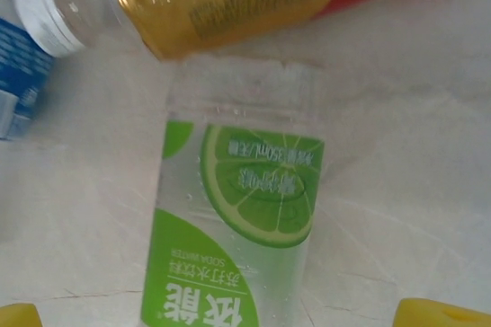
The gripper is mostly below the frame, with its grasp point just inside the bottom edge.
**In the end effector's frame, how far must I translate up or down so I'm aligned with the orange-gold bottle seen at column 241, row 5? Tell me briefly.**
Move 7.5 centimeters up.

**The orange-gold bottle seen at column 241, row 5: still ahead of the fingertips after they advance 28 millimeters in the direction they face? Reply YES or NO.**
YES

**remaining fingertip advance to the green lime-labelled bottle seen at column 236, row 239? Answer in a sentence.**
The forward distance from the fingertips along the gripper's pointing direction to the green lime-labelled bottle seen at column 236, row 239 is 2.4 centimeters.

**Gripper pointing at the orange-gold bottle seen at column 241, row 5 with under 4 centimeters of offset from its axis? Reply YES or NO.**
NO

